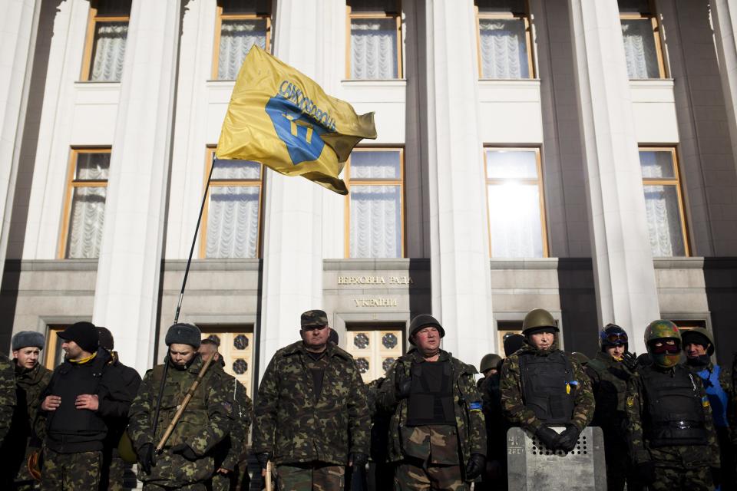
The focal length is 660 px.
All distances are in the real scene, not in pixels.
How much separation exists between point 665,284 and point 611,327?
27.4ft

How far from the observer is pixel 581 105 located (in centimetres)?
1448

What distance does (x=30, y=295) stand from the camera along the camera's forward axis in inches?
581

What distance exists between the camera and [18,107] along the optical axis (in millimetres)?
14031

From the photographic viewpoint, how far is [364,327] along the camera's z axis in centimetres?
1484

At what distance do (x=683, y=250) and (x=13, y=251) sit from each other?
15.4m

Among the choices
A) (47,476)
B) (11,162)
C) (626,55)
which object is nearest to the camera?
(47,476)

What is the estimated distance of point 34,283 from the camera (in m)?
14.8

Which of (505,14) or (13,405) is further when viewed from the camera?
(505,14)

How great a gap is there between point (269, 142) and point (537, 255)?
28.6ft

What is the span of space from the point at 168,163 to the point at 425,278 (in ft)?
20.5

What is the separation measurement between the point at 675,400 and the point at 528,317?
4.81 feet

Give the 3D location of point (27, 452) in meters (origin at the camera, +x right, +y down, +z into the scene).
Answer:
(-3.50, 2.12, 6.81)

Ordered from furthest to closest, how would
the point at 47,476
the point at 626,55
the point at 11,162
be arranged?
the point at 626,55, the point at 11,162, the point at 47,476

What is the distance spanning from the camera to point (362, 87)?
1623 centimetres

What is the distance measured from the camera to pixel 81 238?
51.2 feet

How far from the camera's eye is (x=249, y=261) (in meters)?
14.8

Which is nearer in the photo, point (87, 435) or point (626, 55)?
point (87, 435)

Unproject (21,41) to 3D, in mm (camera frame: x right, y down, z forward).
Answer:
(-7479, -4398, 14344)

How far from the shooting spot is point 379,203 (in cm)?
1578

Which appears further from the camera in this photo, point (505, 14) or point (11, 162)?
point (505, 14)

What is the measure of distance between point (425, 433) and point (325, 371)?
3.42 feet

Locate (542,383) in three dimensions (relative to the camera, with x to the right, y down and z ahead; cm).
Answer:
(152, 121, 582)
